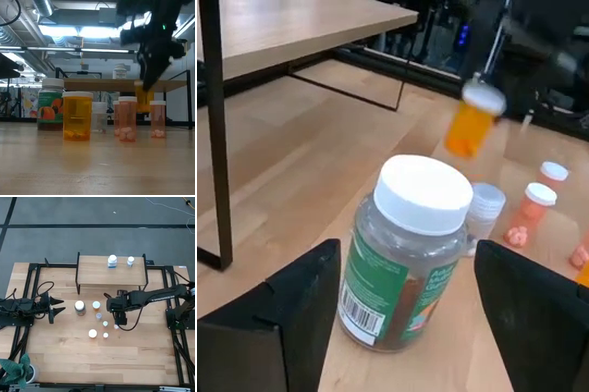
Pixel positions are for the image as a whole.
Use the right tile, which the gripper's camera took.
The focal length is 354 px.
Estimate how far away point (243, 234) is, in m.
0.278
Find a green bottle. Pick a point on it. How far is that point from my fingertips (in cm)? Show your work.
Where the fingertips would meet: pixel (407, 261), depth ≈ 11.0 cm
Green bottle: pixel (404, 256), depth ≈ 17.9 cm
Ahead = object depth − fingertip depth = 17.9 − 11.0 = 6.9 cm
Right of the fingertips ≈ 0.5 cm
Down from the fingertips ≈ 1.0 cm
Distance = √(ahead² + right² + down²) = √(6.9² + 0.5² + 1.0²) = 7.0 cm
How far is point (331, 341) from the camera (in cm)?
22.2
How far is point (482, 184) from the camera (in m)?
0.299
